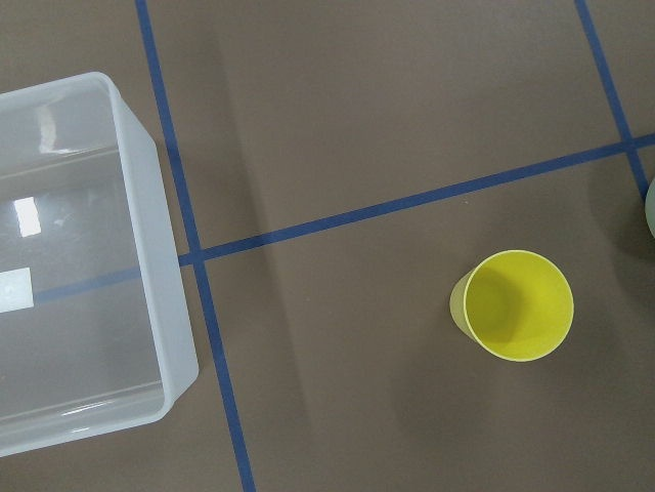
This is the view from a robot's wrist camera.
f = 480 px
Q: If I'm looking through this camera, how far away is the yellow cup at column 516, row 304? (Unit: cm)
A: 39.8 cm.
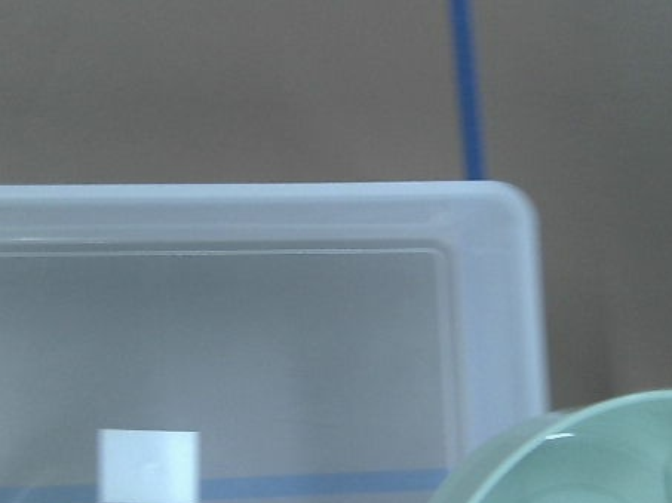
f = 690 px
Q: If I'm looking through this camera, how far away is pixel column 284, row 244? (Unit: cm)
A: 33.0 cm.
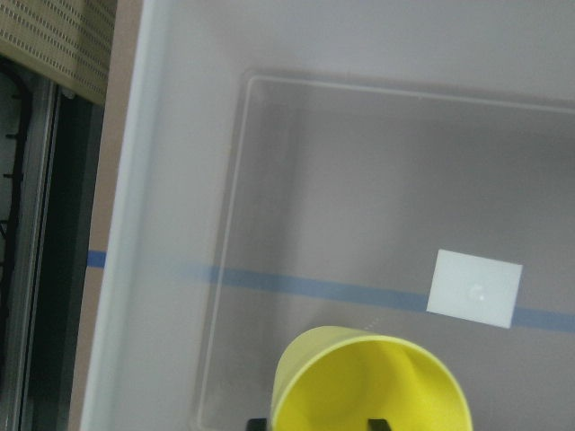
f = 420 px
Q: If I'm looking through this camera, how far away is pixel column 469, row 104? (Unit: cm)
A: 23.0 cm.
